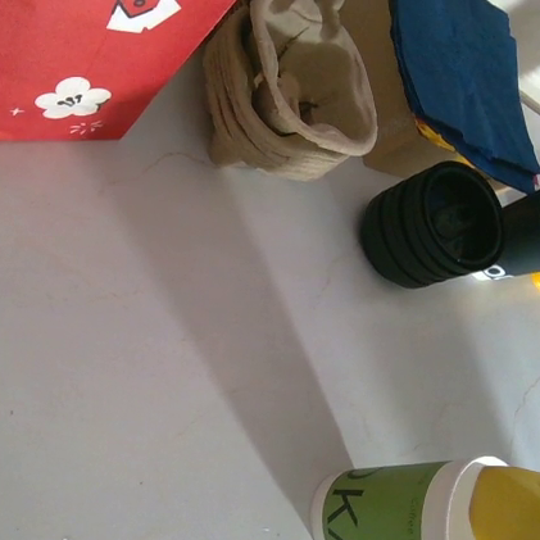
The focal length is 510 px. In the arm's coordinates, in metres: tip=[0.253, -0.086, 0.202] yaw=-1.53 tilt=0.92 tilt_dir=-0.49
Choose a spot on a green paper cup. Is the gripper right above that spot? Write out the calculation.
Green paper cup: pixel (393, 525)
Spot straight below the gripper: (2, 478)
Gap right in the image ≈ 0.191 m
Gap up in the image ≈ -0.027 m
Image right, in the arm's axes = (cos(yaw), sin(yaw)) = (cos(-1.53), sin(-1.53)) = (0.041, -0.999)
Image up, in the arm's axes = (-sin(yaw), cos(yaw)) = (0.999, 0.041)
Move = gap right × image right + gap up × image up = 0.191 × (0.041, -0.999) + (-0.027) × (0.999, 0.041) = (-0.019, -0.192) m
New position = tip + move = (0.253, -0.086) + (-0.019, -0.192) = (0.234, -0.278) m
Length of the move = √((-0.019)² + (-0.192)²) = 0.193 m
Lined up (within 0.02 m)? 0.193 ≥ 0.02, so no
